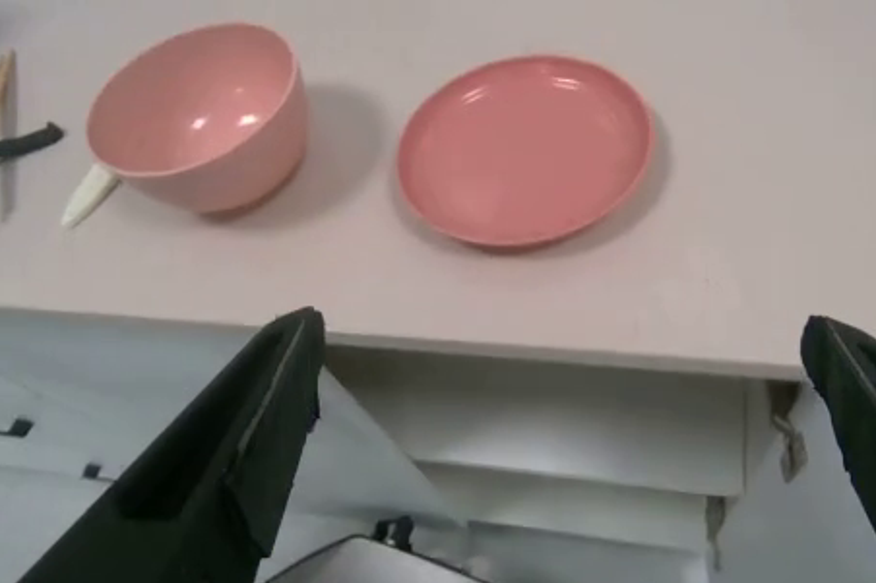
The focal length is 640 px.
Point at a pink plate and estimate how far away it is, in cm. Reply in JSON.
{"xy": [524, 150], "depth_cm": 43.4}
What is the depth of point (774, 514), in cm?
54.0
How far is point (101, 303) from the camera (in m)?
0.43
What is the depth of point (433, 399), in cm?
77.4
